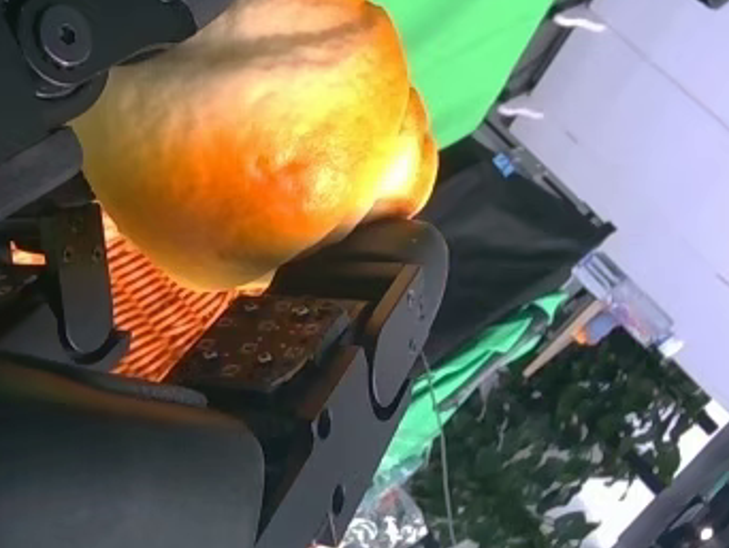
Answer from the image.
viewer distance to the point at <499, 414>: 499.1 cm
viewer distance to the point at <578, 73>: 280.3 cm
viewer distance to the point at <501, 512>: 470.3 cm
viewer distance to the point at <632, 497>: 561.7 cm
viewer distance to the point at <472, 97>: 68.3 cm
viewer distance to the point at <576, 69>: 280.2 cm
